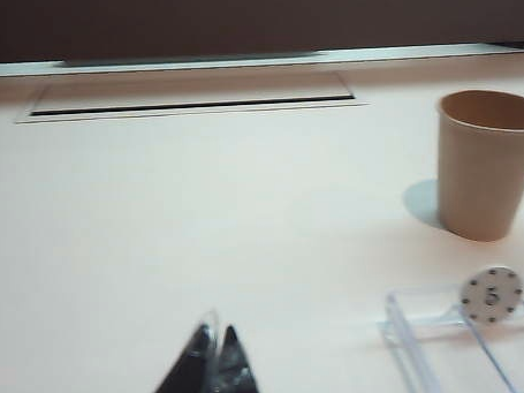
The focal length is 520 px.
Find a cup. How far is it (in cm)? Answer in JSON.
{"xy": [492, 164], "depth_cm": 33.7}
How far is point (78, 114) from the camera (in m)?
0.57
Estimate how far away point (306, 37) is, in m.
0.70
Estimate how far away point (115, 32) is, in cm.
66.2
